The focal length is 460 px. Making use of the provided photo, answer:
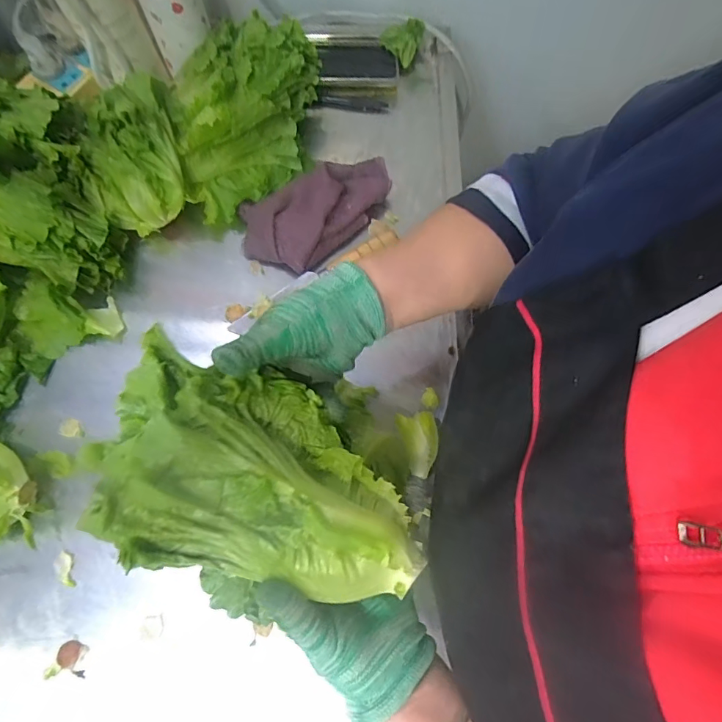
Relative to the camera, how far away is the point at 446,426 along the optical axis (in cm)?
30.1

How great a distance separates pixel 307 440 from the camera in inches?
11.52

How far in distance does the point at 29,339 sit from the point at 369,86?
507 mm

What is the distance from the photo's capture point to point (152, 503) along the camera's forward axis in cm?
23.3

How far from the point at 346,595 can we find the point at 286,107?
515mm

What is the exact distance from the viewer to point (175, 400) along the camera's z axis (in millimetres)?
272

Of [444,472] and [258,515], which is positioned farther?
[444,472]

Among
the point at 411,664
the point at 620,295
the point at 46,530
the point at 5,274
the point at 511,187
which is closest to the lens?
the point at 620,295

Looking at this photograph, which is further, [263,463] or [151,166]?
[151,166]

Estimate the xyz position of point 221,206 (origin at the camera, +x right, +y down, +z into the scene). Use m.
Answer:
(-0.158, -0.175, 0.517)

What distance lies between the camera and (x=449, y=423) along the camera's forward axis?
0.30 meters

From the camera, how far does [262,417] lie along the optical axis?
0.29 m

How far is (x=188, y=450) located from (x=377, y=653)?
164mm

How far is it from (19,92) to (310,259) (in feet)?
1.16

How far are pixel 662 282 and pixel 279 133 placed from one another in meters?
0.47

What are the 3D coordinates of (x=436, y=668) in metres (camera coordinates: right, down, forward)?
(0.047, 0.193, 0.287)

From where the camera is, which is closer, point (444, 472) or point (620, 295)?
point (620, 295)

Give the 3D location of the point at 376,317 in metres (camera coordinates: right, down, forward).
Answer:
(0.011, -0.031, 0.328)

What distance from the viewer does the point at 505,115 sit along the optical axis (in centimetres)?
73.3

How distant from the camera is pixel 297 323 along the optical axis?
0.29 meters

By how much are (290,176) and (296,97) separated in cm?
9.6

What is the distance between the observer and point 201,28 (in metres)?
0.53

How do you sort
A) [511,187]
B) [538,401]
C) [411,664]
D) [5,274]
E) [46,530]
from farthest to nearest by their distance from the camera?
[5,274]
[46,530]
[511,187]
[411,664]
[538,401]
